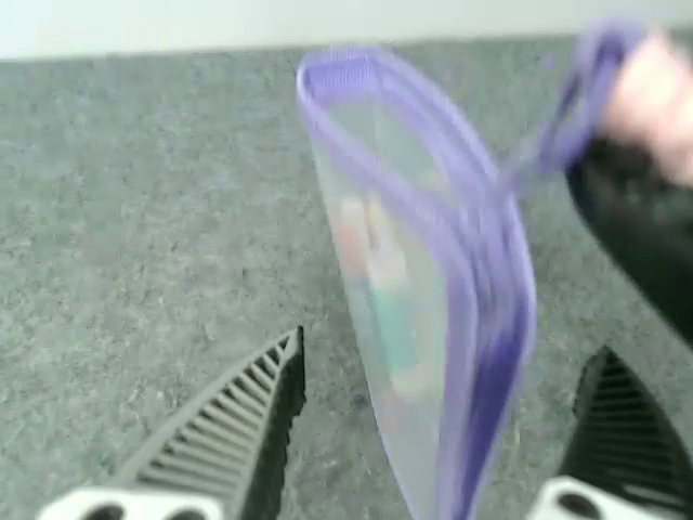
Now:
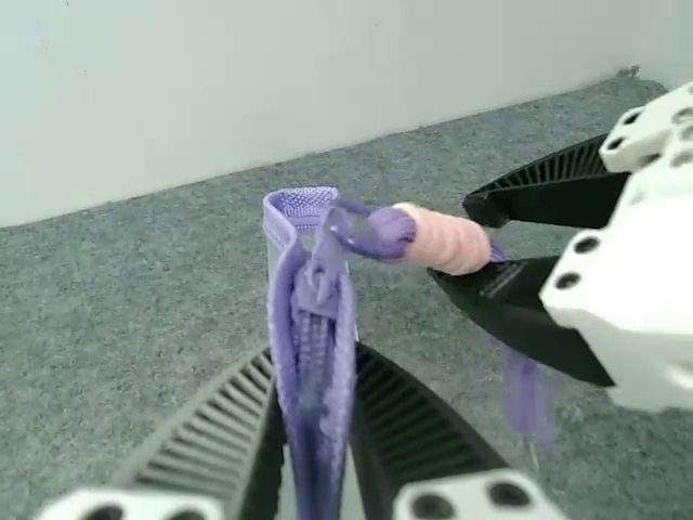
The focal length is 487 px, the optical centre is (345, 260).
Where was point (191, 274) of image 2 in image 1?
[196, 162]
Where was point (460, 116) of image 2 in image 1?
[526, 35]
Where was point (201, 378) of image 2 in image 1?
[194, 283]
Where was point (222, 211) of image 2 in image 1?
[241, 94]
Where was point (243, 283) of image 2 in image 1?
[252, 185]
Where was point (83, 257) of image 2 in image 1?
[78, 115]
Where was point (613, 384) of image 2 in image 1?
on the gripper
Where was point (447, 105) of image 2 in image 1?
[516, 19]
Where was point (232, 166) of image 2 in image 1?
[260, 40]
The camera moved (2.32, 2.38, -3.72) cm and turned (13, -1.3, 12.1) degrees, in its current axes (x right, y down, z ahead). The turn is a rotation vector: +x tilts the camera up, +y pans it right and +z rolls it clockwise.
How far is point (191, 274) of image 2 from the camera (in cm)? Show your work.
Match in image 1: (196, 162)
Lens distortion: small
With the camera's turn undone = (196, 162) rotated by (-13, 1.3, -12.1) degrees = (204, 305)
Disparity in y = 305 - 274 = 31 px
Pixels from centre = 305 - 260 = 45 px
Depth = (focal length · move down - pixels from centre · move ahead) / disparity = (487 · 2.38 - 45 · (-3.72)) / 31 = (1159.06 - (-167.4)) / 31 = 1326.46 / 31 = 42.8 cm
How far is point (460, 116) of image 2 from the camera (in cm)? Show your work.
Match in image 1: (526, 35)
Lens distortion: small
With the camera's turn undone = (526, 35) rotated by (-13, 1.3, -12.1) degrees = (487, 126)
Disparity in x = 487 - 460 = 27 px
Pixels from centre = 487 - 345 = 142 px
Depth = (focal length · move right - pixels from centre · move ahead) / disparity = (487 · 2.32 - 142 · (-3.72)) / 27 = (1129.84 - (-528.24)) / 27 = 1658.08 / 27 = 61.4 cm
